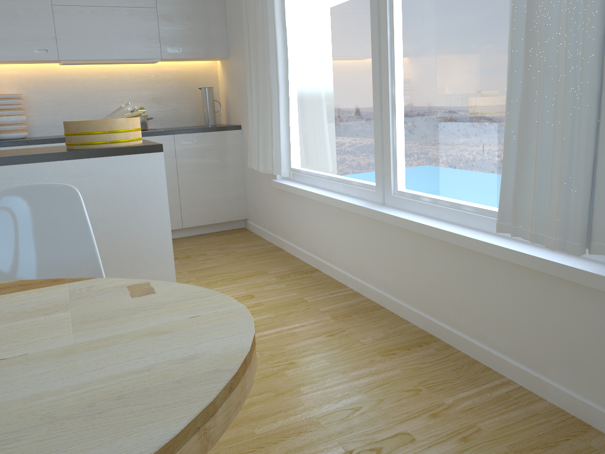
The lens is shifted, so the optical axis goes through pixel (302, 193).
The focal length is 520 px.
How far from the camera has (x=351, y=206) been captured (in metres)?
2.95

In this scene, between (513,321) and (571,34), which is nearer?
(571,34)

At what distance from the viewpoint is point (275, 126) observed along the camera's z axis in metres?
3.68

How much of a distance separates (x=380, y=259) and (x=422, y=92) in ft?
3.00

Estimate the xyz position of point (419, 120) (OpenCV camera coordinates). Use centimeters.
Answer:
(57, -35, 253)

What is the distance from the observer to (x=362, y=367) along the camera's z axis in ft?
7.24

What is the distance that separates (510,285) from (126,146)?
1855 millimetres

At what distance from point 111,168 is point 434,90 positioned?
5.16 feet

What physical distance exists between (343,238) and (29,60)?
2841mm

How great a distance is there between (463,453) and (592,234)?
0.79 m

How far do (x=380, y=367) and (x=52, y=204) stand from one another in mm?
1430

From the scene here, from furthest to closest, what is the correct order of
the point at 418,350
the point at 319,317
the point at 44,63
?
the point at 44,63, the point at 319,317, the point at 418,350

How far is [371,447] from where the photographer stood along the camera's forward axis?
67.0 inches

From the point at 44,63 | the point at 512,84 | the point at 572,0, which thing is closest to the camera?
the point at 572,0

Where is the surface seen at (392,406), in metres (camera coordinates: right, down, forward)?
(0.33, 0.78, 1.92)

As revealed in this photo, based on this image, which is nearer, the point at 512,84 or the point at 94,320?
the point at 94,320

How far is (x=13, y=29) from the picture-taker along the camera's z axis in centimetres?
398

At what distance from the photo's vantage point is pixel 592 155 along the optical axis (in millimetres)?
1528

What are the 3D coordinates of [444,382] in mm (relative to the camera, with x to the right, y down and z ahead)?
(561, 742, 2064)

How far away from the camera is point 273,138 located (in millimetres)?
3686

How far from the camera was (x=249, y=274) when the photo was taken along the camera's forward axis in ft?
11.5

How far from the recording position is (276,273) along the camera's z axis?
3492 millimetres

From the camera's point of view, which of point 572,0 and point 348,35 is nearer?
point 572,0
